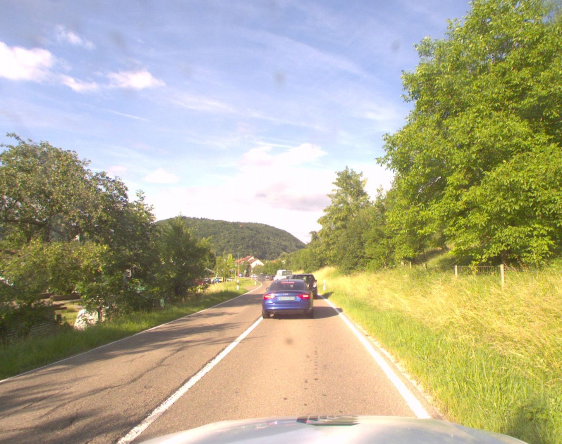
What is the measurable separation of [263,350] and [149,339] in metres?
3.39

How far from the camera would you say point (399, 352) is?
6.56m

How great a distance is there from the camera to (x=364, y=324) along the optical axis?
10.8m

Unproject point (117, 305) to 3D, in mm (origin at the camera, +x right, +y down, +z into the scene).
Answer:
(-6175, 3228, 14914)

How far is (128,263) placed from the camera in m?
15.5

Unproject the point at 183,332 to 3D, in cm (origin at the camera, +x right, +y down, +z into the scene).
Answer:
(-262, 298, 1024)

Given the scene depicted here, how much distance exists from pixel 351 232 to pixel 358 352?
3443cm

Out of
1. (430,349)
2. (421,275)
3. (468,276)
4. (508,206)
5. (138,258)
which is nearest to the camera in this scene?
(430,349)

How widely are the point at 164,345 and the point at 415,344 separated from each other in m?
5.38

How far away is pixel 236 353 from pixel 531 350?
5.13 m

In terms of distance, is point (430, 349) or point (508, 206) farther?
point (508, 206)

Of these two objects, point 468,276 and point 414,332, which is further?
point 468,276

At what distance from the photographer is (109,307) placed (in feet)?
49.0

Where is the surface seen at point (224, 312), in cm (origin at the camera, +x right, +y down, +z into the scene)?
(-234, 377, 1577)

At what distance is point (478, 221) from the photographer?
1208cm

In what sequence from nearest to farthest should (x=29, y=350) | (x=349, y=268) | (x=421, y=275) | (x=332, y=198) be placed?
(x=29, y=350)
(x=421, y=275)
(x=349, y=268)
(x=332, y=198)

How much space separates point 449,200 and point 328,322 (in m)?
7.02

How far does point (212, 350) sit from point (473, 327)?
5.25 metres

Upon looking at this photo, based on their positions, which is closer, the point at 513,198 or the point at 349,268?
the point at 513,198

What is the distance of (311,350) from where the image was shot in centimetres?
719

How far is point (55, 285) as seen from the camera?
10978 mm

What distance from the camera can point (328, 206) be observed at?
4800 centimetres

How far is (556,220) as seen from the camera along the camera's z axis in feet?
38.7
